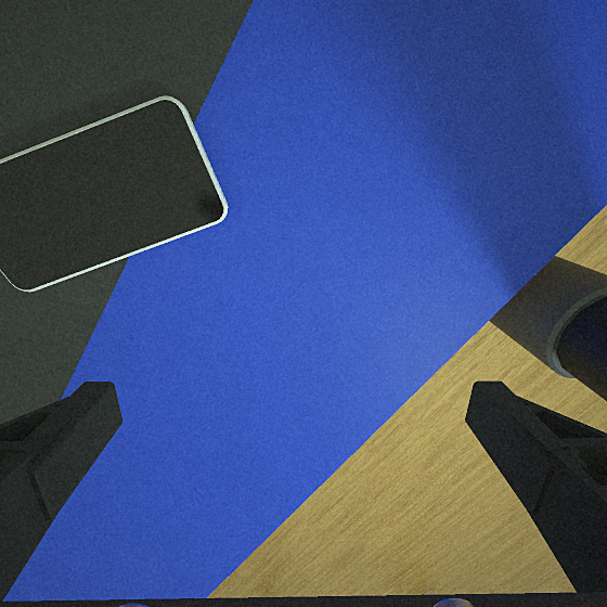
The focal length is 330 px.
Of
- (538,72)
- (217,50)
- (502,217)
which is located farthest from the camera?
(502,217)

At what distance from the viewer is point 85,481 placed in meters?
0.30

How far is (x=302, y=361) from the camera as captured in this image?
0.890 ft

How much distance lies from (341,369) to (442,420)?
1.29 m

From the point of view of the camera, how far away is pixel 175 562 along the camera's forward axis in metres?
0.37

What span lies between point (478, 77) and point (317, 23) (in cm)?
10.1

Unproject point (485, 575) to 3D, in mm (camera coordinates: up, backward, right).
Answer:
(-1646, -1971, 1101)

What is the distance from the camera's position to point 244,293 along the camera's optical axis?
24.0 centimetres

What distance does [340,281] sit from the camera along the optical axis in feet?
0.80

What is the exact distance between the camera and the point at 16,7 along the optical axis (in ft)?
0.53

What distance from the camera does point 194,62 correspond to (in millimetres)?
178

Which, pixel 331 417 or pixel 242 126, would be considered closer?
pixel 242 126

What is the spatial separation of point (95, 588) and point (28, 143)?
47.2cm

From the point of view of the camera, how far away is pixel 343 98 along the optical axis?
0.19 m

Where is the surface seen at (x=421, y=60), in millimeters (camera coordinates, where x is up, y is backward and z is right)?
(141, -189, 68)

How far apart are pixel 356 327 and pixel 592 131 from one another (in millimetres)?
206

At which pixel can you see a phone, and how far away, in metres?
(104, 194), 0.194 metres

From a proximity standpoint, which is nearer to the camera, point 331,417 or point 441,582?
point 331,417
